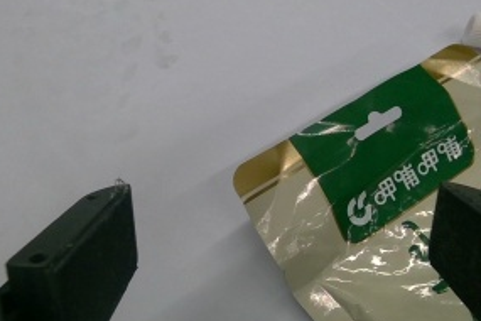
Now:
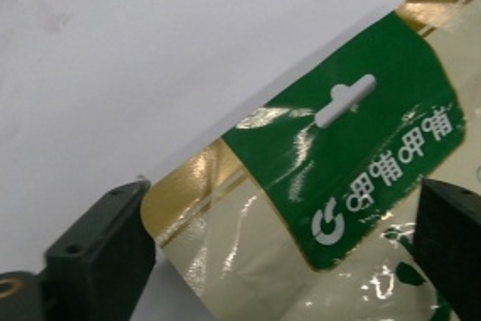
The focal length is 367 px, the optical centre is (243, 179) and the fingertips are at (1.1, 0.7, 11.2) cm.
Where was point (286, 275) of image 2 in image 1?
[326, 241]
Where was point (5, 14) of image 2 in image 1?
[131, 54]
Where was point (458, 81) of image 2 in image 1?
[468, 118]
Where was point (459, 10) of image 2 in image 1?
[471, 67]
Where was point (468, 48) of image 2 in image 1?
[477, 94]
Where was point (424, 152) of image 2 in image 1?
[438, 169]
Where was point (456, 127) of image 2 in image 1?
[465, 152]
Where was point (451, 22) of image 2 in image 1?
[464, 75]
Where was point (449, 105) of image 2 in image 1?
[460, 135]
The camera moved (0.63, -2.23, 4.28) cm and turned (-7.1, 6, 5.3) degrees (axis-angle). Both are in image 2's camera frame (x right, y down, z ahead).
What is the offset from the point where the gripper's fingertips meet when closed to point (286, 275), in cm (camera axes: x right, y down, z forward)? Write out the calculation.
Same point in image 1: (326, 241)
Lens distortion: small
With the camera's turn undone = (326, 241) rotated by (7.1, -6, -5.3) degrees = (289, 188)
Parallax in y = 188 - 275 = -87 px
Pixels from centre = 188 - 179 = 9 px
Depth = (focal length * move down - pixels from centre * move ahead) / parallax = (367 * (-2.23) - 9 * 4.28) / (-87) = (-818.41 - 38.52) / (-87) = -856.93 / (-87) = 9.8 cm
Right of the camera = (x - centre x) * depth / focal length = (286 - 243) * 9.8 / 367 = 1.1 cm
Down from the camera = (y - centre y) * depth / focal length = (275 - 179) * 9.8 / 367 = 2.6 cm
Offset = (right, down, depth) - fingertips = (1.1, 2.6, 9.8) - (1.1, 0.7, 11.2) = (0.0, 1.9, -1.4) cm
Is that point where the fingertips would close? maybe
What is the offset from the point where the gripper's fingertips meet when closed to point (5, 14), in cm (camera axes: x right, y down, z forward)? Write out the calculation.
Same point in image 1: (131, 54)
Lens distortion: small
With the camera's turn undone = (131, 54) rotated by (7.1, -6, -5.3) degrees = (66, 8)
Parallax in x = 66 - 5 = 61 px
Pixels from centre = 66 - 243 = -177 px
Depth = (focal length * move right - pixels from centre * move ahead) / parallax = (367 * 0.63 - (-177) * 4.28) / 61 = (231.21 - (-757.56)) / 61 = 988.77 / 61 = 16.2 cm
Right of the camera = (x - centre x) * depth / focal length = (5 - 243) * 16.2 / 367 = -10.5 cm
Down from the camera = (y - centre y) * depth / focal length = (14 - 179) * 16.2 / 367 = -7.3 cm
Offset = (right, down, depth) - fingertips = (-10.5, -7.3, 16.2) - (1.1, 0.7, 11.2) = (-11.6, -8.0, 5.0) cm
Is that point where the fingertips would close? no
